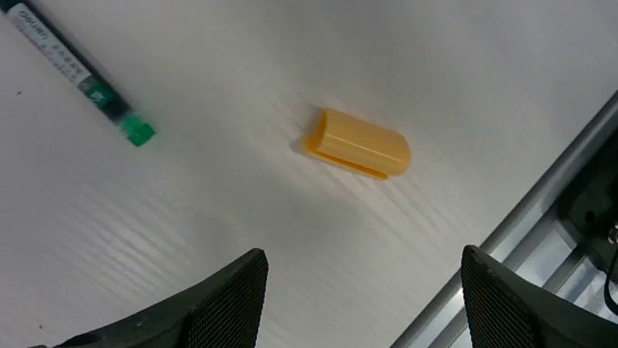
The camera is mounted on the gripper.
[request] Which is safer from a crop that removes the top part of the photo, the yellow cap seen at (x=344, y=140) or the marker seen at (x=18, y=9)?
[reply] the yellow cap
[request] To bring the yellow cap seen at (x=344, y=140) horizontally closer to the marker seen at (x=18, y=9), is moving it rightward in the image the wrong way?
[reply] yes
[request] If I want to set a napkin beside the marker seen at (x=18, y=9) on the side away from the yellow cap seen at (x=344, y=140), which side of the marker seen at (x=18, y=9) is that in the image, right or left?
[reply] left
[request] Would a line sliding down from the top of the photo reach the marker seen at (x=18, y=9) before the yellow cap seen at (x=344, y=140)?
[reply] yes
